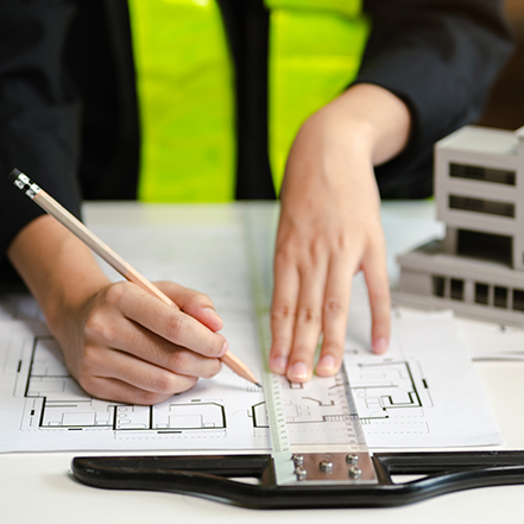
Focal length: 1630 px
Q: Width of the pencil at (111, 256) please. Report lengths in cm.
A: About 0.7 centimeters across.
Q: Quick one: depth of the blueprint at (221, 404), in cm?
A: 91.0 centimeters, roughly.
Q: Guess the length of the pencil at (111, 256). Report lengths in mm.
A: Probably 183 millimeters.
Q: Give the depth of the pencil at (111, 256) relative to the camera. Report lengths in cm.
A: About 91.2 centimeters from the camera.
